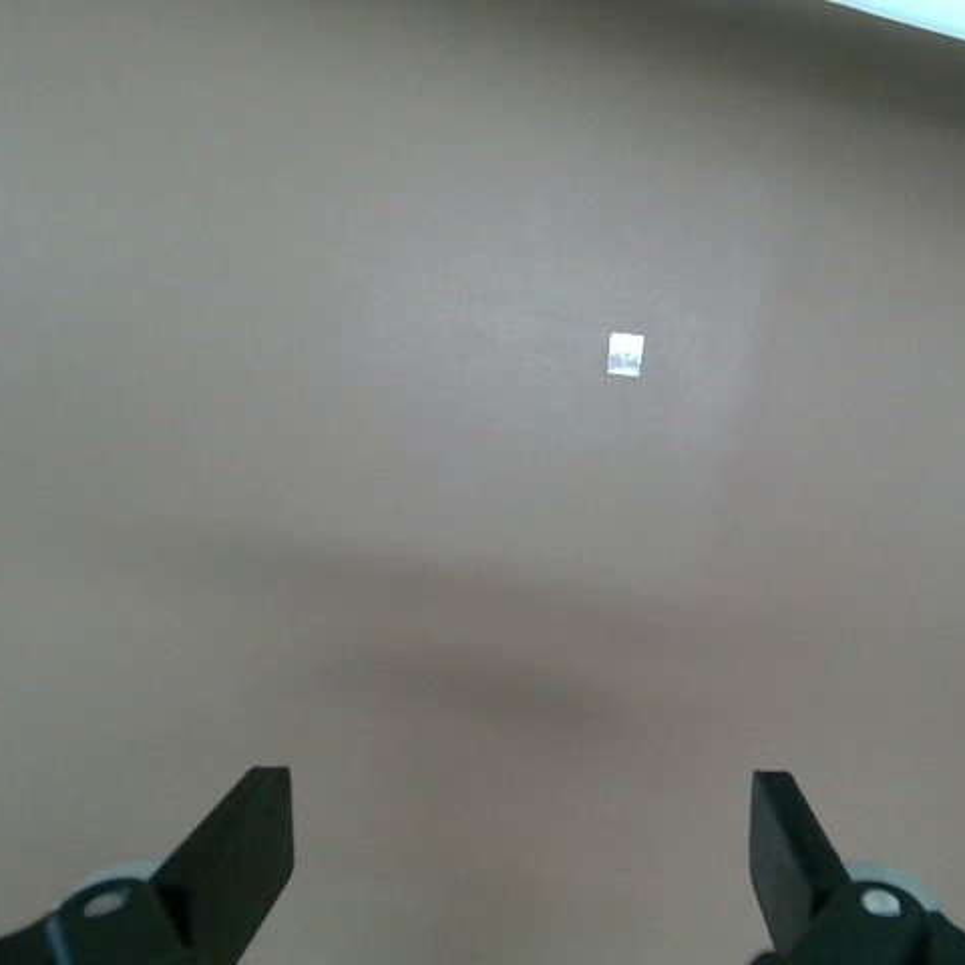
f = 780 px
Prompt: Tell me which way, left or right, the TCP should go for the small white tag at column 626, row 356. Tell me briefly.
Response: Right.

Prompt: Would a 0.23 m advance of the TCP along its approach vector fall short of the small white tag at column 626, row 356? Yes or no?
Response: yes

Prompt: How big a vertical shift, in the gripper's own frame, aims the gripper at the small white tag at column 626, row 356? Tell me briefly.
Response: Target offset 0.124 m up.

